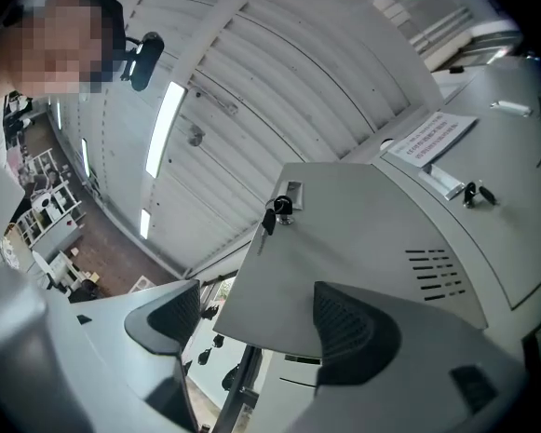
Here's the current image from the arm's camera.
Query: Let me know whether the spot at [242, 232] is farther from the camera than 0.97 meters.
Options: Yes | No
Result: Yes
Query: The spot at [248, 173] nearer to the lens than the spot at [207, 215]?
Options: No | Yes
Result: Yes
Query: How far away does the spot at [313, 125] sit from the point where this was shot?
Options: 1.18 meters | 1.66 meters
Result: 1.18 meters
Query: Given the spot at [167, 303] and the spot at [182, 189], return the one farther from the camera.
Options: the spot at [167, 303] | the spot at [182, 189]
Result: the spot at [182, 189]
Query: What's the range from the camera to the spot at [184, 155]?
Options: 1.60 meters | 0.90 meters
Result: 1.60 meters
